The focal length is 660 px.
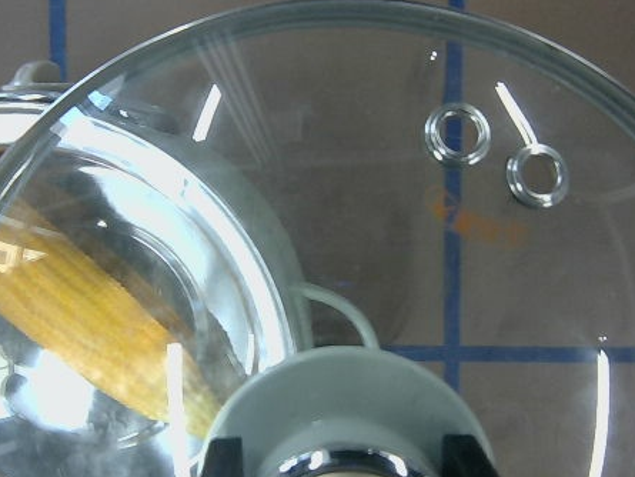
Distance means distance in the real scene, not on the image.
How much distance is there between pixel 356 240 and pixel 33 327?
184mm

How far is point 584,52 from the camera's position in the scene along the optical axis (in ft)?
1.310

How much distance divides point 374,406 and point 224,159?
0.112 m

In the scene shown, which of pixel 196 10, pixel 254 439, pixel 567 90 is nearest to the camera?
pixel 254 439

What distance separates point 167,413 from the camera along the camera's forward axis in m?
0.266

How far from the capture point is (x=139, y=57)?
191 millimetres

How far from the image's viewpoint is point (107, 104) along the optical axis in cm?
19.3

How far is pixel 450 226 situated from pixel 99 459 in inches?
8.91

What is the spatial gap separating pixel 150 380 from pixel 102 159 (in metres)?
0.100

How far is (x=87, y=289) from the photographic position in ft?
0.787

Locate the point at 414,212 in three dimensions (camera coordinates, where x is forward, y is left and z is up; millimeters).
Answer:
(362, -53, 14)

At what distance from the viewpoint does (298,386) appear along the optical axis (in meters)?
0.157

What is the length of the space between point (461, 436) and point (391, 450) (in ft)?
0.074

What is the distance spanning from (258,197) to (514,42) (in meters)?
0.109

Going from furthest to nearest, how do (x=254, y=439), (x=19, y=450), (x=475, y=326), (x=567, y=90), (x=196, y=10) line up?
(x=475, y=326), (x=196, y=10), (x=19, y=450), (x=567, y=90), (x=254, y=439)

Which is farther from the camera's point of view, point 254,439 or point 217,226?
point 217,226

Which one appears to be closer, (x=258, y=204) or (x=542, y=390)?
(x=258, y=204)

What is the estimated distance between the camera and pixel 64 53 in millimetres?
397

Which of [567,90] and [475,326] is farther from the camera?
[475,326]

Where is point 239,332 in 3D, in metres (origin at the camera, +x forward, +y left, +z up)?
(0.273, 0.033, -0.039)

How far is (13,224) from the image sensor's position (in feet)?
0.652

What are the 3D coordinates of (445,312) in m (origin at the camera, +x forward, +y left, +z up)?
(0.417, -0.080, -0.046)

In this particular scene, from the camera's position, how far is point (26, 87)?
0.297 m
